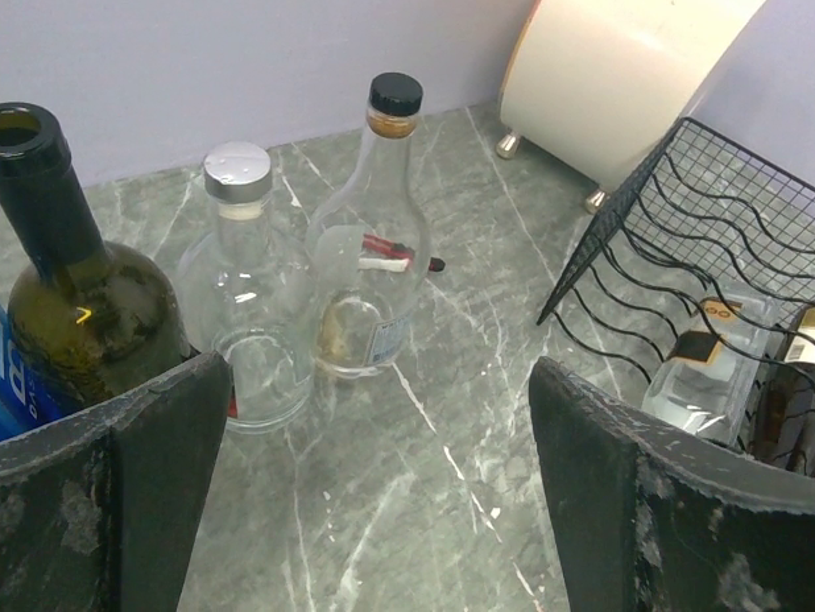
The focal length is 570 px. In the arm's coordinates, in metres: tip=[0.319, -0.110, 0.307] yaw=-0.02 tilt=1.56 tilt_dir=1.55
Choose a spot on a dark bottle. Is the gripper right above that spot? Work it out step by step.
Dark bottle: at (799, 439)
Going straight down, the gripper lands at: (323, 600)
Error right in the image ~ 0.362 m
Error up in the image ~ 0.117 m
Image right, in the arm's axes = (cos(yaw), sin(yaw)) = (cos(-0.02), sin(-0.02)) = (1.000, -0.020)
Image up, in the arm's axes = (-sin(yaw), cos(yaw)) = (0.020, 1.000)
Move = error right * image right + error up * image up = 0.362 * (1.000, -0.020) + 0.117 * (0.020, 1.000) = (0.364, 0.110) m
Target = tip + move = (0.319, -0.110) + (0.364, 0.110) = (0.683, 0.000) m
Length of the move = sqrt(0.364**2 + 0.110**2) = 0.380 m
Lined up (within 0.02 m)? 0.380 >= 0.02, so no
